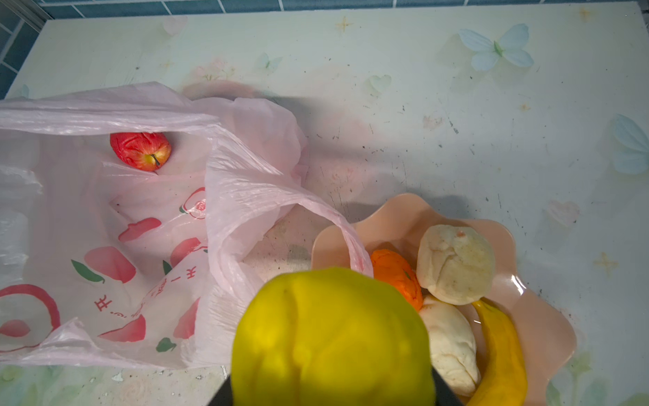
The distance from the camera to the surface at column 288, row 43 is 437 mm.
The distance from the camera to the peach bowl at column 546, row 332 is 203 mm.
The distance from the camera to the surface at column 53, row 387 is 299 mm.
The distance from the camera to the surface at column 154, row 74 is 453 mm.
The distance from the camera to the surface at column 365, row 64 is 400 mm.
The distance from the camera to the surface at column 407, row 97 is 371 mm.
